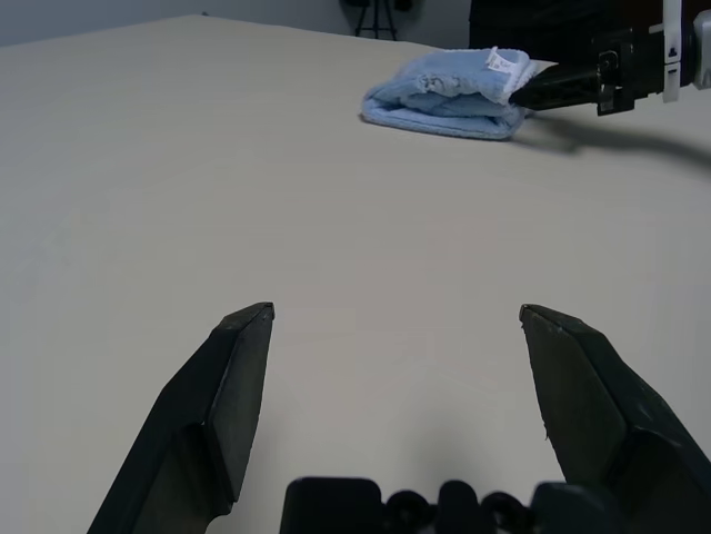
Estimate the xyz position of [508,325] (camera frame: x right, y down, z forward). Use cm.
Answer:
(7.9, 2.8, 22.5)

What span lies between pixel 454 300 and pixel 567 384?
0.146 metres

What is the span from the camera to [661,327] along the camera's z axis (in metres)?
0.224

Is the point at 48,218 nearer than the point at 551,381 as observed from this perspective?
No

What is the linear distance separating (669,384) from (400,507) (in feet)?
0.616

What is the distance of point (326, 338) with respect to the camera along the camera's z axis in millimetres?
217

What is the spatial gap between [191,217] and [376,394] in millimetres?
193

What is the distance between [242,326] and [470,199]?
266 millimetres

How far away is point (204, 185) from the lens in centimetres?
34.7

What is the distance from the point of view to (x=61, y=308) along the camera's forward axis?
0.234 metres

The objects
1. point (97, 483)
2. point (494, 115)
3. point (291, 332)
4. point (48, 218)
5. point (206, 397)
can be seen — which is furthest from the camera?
point (494, 115)

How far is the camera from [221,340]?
92 millimetres

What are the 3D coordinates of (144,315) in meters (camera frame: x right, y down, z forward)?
(-0.111, 0.023, 0.229)

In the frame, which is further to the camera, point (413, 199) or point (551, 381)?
point (413, 199)

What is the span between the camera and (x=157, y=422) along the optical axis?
7.2cm

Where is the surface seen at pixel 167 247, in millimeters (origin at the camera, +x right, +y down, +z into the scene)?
(-120, -16, 279)

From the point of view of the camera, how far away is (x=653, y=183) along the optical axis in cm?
35.5

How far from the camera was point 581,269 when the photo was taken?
262mm

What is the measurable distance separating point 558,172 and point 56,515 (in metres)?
0.387

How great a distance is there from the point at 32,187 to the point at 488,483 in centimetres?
38.5

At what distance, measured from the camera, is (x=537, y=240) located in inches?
11.28

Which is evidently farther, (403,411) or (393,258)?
(393,258)

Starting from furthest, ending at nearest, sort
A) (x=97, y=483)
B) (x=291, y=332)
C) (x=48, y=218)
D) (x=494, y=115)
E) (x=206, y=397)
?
1. (x=494, y=115)
2. (x=48, y=218)
3. (x=291, y=332)
4. (x=97, y=483)
5. (x=206, y=397)
